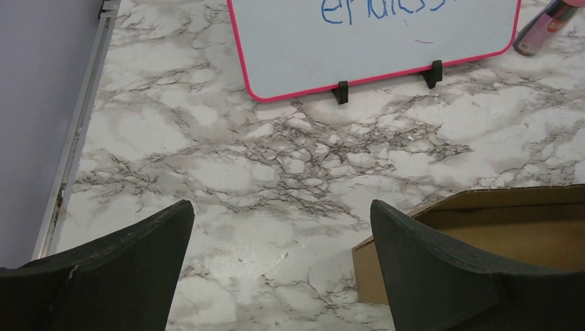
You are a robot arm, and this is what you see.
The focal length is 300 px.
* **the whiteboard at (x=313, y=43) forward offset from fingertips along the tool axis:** 304 mm
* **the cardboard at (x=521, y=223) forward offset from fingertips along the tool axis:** 15 mm
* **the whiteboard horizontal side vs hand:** Right
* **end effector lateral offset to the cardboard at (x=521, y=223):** 156 mm right
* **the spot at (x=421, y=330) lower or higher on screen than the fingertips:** Lower
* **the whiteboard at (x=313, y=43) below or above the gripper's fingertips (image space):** Above
